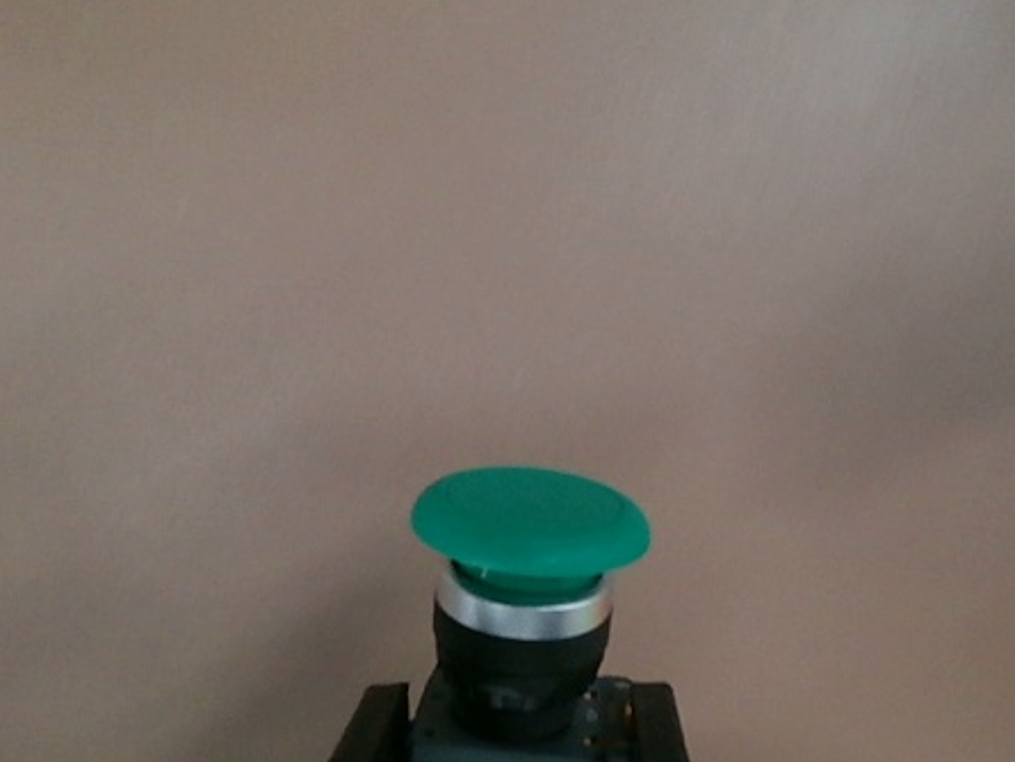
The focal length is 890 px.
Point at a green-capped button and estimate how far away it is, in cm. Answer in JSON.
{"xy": [532, 534], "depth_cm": 13.7}
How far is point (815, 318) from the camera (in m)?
0.306
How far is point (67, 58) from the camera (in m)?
0.297
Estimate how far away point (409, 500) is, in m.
0.317
